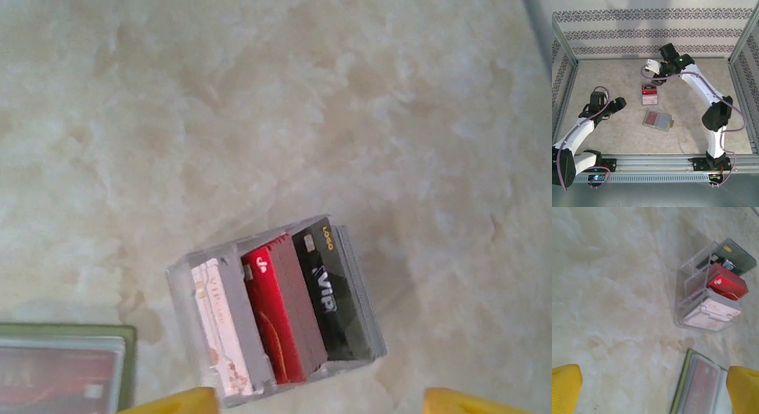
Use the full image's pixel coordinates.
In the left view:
**Within 4.5 centimetres, is the end effector aimed at the credit cards at (282, 313)?
A: No
B: Yes**
A: No

**fingertips to the credit cards at (282, 313), forward component along the approach axis only?
A: 14.5 centimetres
B: 21.5 centimetres**
A: 14.5 centimetres

